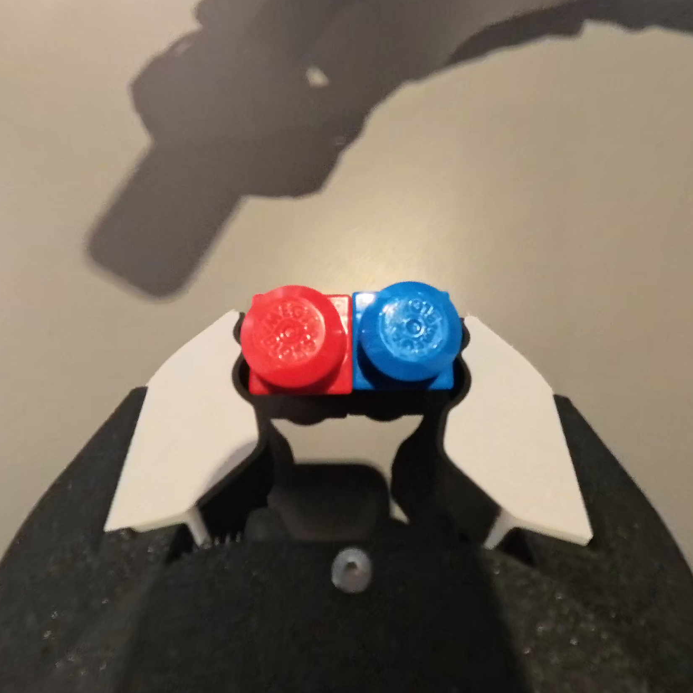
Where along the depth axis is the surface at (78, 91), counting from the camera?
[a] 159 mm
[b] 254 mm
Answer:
[a] 159 mm
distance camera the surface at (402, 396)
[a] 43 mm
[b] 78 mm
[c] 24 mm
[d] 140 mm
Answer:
[d] 140 mm
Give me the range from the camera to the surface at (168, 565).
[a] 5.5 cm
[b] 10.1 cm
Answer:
[a] 5.5 cm
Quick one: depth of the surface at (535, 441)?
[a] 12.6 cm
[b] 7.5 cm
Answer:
[b] 7.5 cm
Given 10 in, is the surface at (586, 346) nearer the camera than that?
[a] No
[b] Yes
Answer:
[b] Yes
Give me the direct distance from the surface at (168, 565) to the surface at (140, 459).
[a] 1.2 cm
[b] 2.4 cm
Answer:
[b] 2.4 cm
